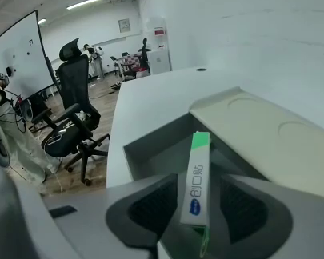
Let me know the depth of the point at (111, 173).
approx. 225 mm
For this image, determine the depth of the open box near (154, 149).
approx. 211 mm
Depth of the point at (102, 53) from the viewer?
approx. 3999 mm
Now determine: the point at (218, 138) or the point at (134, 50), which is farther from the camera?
the point at (134, 50)
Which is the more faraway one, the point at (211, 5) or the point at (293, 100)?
the point at (211, 5)
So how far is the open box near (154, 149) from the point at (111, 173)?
approx. 96 mm
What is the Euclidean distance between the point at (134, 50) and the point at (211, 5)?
approx. 4680 mm
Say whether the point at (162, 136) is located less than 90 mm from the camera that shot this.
nope
